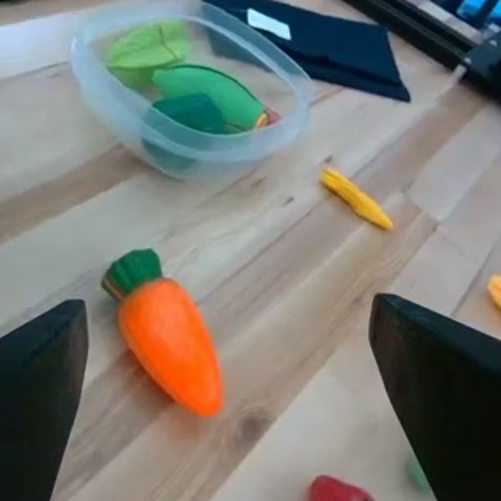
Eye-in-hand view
<question>Set the gripper width for the orange carrot seen at (167,343): how wide is it?</question>
<answer>That'd be about 1.5 in.</answer>
<question>I'd like the real length of the orange carrot seen at (167,343), please.</question>
<answer>Around 3.6 in, longest side.</answer>
